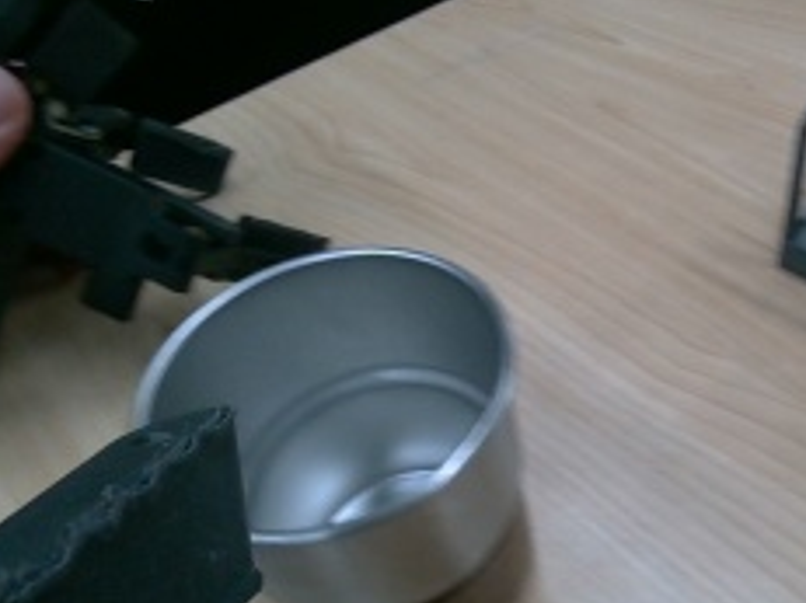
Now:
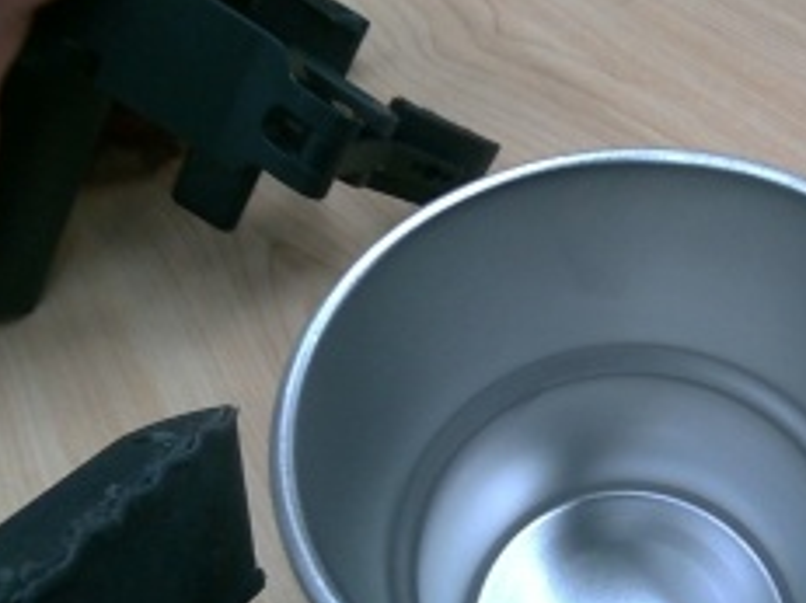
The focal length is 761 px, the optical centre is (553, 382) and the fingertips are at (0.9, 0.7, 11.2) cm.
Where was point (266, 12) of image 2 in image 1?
[149, 153]
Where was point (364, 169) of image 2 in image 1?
[221, 268]
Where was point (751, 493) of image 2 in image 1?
[479, 460]
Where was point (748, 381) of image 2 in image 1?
[463, 383]
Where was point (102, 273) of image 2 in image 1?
[31, 363]
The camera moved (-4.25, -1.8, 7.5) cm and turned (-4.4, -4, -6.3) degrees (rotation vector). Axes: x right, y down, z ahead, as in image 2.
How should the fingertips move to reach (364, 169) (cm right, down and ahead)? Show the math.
Same point in image 1: (221, 268)
Lens distortion: small
Corrected for the turn = (221, 268) rotated by (4.4, 4, 6.3) degrees = (295, 179)
Disparity in x = 295 - 364 = -69 px
Pixels from centre = 295 - 553 = -258 px
Depth = (focal length * move right - pixels from centre * move ahead) / disparity = (761 * (-4.25) - (-258) * 7.5) / (-69) = (-3234.25 - (-1935)) / (-69) = -1299.25 / (-69) = 18.8 cm
Right of the camera = (x - centre x) * depth / focal length = (364 - 553) * 18.8 / 761 = -4.7 cm
Down from the camera = (y - centre y) * depth / focal length = (169 - 382) * 18.8 / 761 = -5.3 cm
From the fingertips = (right, down, depth) - fingertips = (-4.7, -5.3, 18.8) - (0.9, 0.7, 11.2) = (-5.6, -6.0, 7.6) cm
Between the fingers? no
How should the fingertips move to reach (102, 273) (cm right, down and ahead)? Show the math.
Same point in image 1: (31, 363)
Lens distortion: small
Corrected for the turn = (31, 363) rotated by (4.4, 4, 6.3) degrees = (110, 254)
Disparity in y = 254 - 273 = -19 px
Pixels from centre = 254 - 382 = -128 px
Depth = (focal length * move down - pixels from centre * move ahead) / disparity = (761 * (-1.8) - (-128) * 7.5) / (-19) = (-1369.8 - (-960)) / (-19) = -409.8 / (-19) = 21.6 cm
Right of the camera = (x - centre x) * depth / focal length = (102 - 553) * 21.6 / 761 = -12.8 cm
Down from the camera = (y - centre y) * depth / focal length = (273 - 382) * 21.6 / 761 = -3.1 cm
From the fingertips = (right, down, depth) - fingertips = (-12.8, -3.1, 21.6) - (0.9, 0.7, 11.2) = (-13.7, -3.8, 10.4) cm
Between the fingers? no
